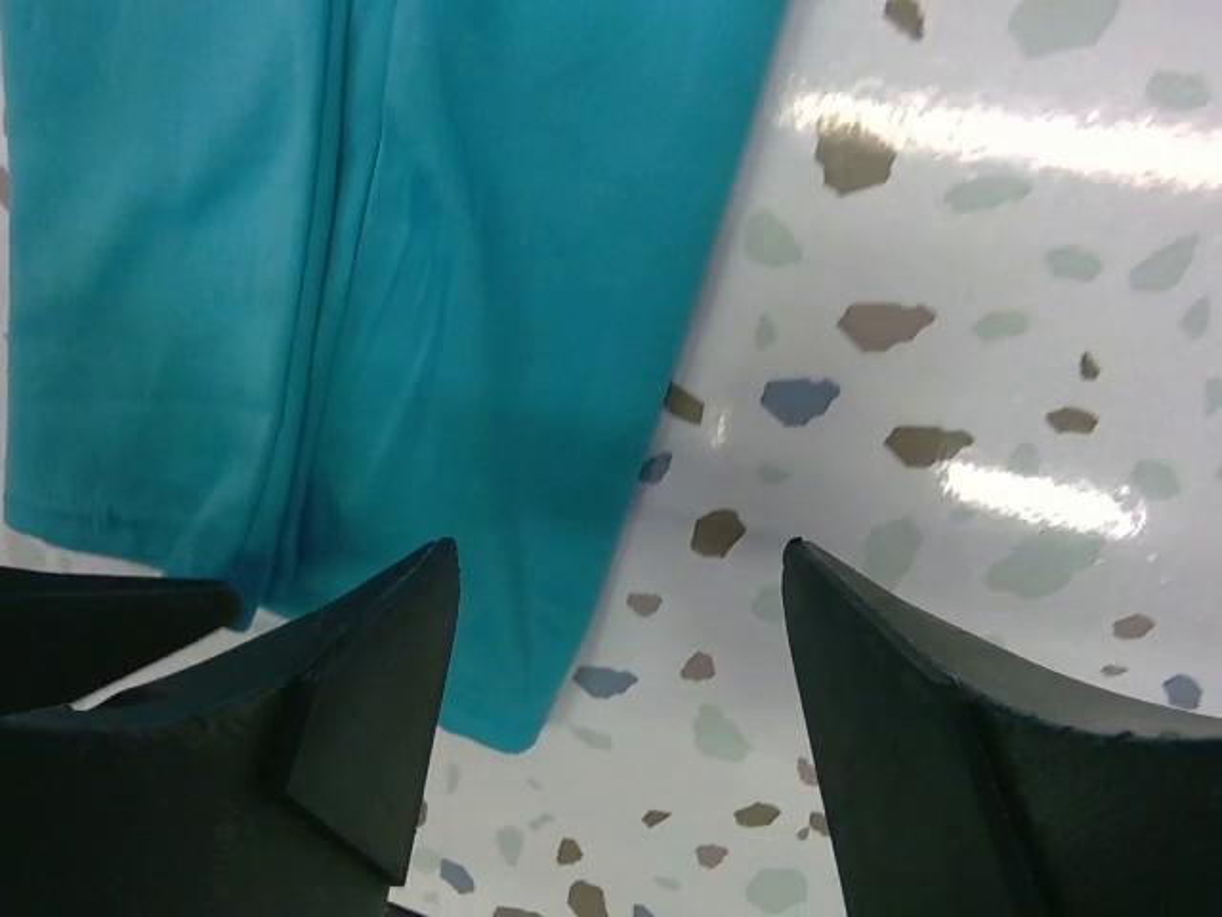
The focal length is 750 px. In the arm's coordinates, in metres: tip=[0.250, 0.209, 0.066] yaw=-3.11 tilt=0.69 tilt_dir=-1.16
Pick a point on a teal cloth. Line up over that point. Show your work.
Teal cloth: at (358, 258)
Where the gripper would land: (683, 489)
Offset right in the picture ≈ -0.089 m
Offset up in the picture ≈ 0.061 m
Picture right, in the arm's axes = (cos(yaw), sin(yaw)) = (cos(-3.11), sin(-3.11)) = (-1.000, -0.032)
Picture up, in the arm's axes = (-sin(yaw), cos(yaw)) = (0.032, -1.000)
Move = offset right × picture right + offset up × picture up = -0.089 × (-1.000, -0.032) + 0.061 × (0.032, -1.000) = (0.091, -0.058) m
Target = tip + move = (0.250, 0.209) + (0.091, -0.058) = (0.341, 0.151) m
Distance to move = √(0.091² + (-0.058)²) = 0.108 m
Lined up to begin with (within 0.02 m)? 0.108 ≥ 0.02, so no
